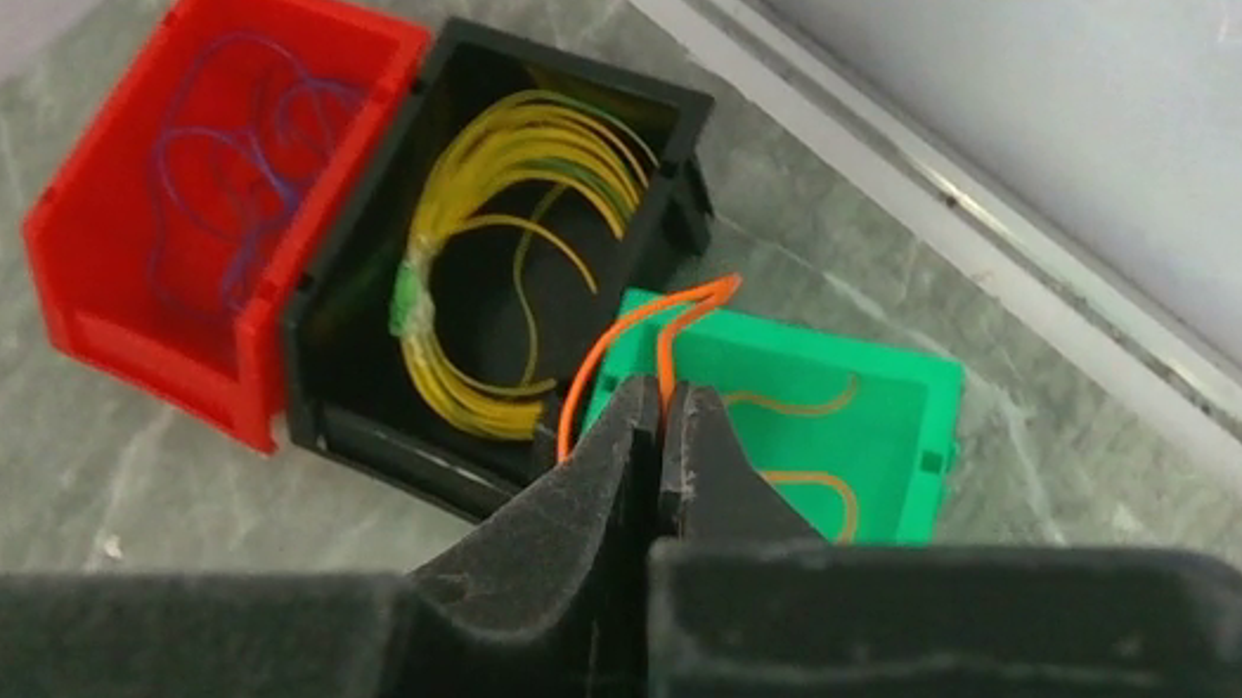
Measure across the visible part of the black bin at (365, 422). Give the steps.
Real size ≈ 18.1 cm
Edge pixels: (381, 474), (614, 68)
Apparent size = √((614 - 381)² + (474 - 68)²) = 468 px
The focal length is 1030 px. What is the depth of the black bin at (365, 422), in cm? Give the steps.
Depth = focal length · real size / apparent size = 1030 · 18.1 / 468 = 39.8 cm
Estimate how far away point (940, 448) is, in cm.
33.2
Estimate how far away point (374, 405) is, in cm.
43.2
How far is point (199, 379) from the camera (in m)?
0.419
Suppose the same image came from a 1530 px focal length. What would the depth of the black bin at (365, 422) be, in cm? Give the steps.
Depth = focal length · real size / apparent size = 1530 · 18.1 / 468 = 59.2 cm
